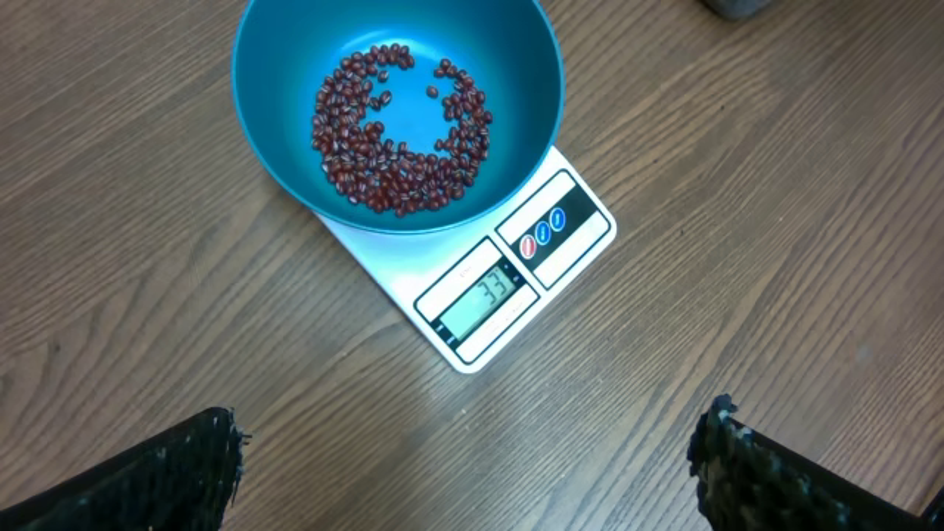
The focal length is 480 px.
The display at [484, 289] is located 22.1 cm from the end effector's fingertips.
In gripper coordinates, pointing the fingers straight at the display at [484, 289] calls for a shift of 0.7 cm right and 8.0 cm down.
